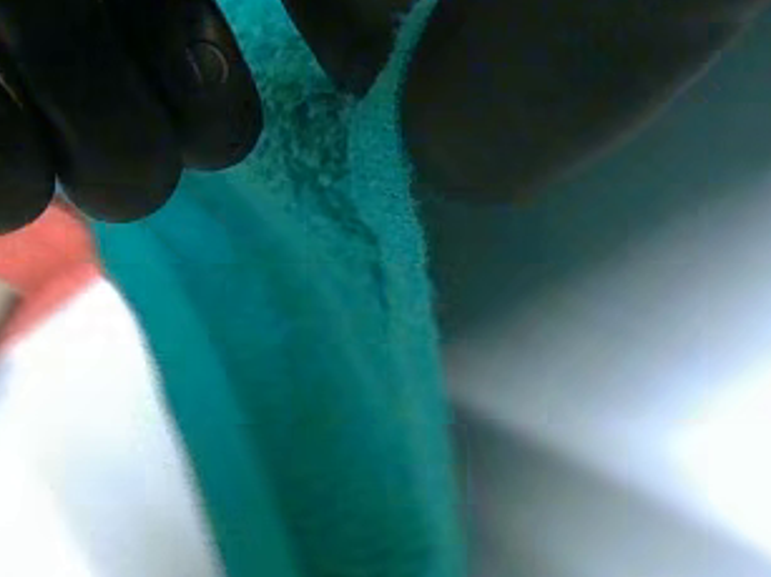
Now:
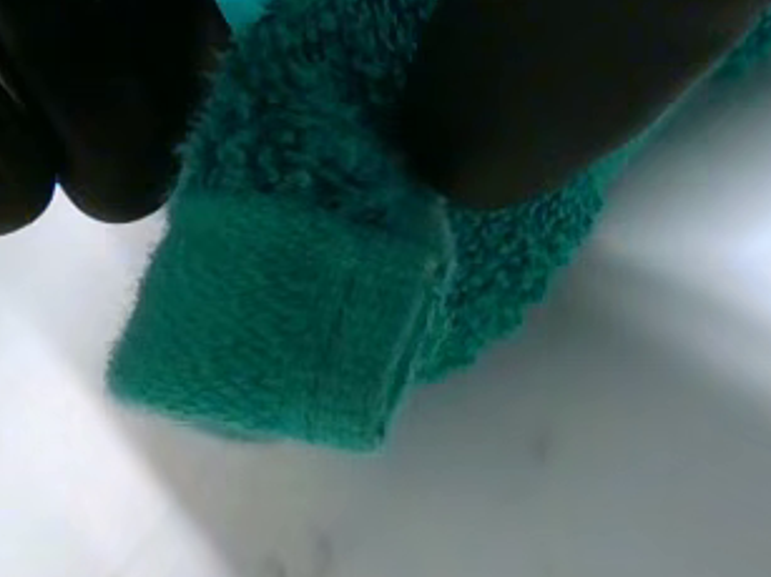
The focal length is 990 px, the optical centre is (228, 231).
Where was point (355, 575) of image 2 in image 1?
out of view
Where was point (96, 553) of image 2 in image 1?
out of view
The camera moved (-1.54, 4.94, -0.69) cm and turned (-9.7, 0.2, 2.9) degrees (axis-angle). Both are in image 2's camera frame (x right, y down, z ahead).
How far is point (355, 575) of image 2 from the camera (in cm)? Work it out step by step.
Same point in image 1: out of view, so can't triangulate
Depth ~ 16.1 cm
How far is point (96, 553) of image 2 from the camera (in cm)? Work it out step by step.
Same point in image 1: out of view, so can't triangulate
Depth ~ 19.9 cm
